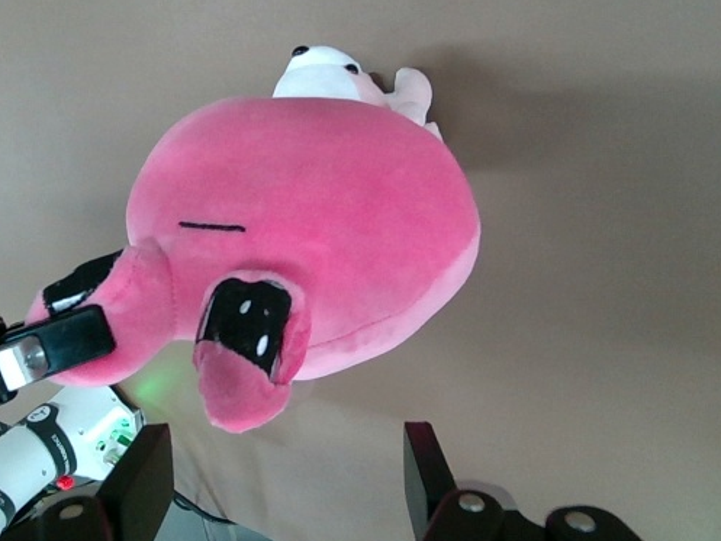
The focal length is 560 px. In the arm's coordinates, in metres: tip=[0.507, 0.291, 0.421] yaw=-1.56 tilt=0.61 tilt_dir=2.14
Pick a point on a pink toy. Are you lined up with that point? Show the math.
Pink toy: pixel (302, 226)
Going straight down, the gripper lands at: (416, 293)
Offset right in the image ~ -0.042 m
Offset up in the image ~ 0.031 m
Image right, in the arm's axes = (cos(yaw), sin(yaw)) = (cos(-1.56), sin(-1.56)) = (0.011, -1.000)
Image up, in the arm's axes = (-sin(yaw), cos(yaw)) = (1.000, 0.011)
Move = offset right * image right + offset up * image up = -0.042 * (0.011, -1.000) + 0.031 * (1.000, 0.011) = (0.031, 0.042) m
New position = tip + move = (0.507, 0.291) + (0.031, 0.042) = (0.538, 0.333) m
Length of the move = sqrt(0.031**2 + 0.042**2) = 0.052 m
Lined up (within 0.02 m)? 0.052 >= 0.02, so no
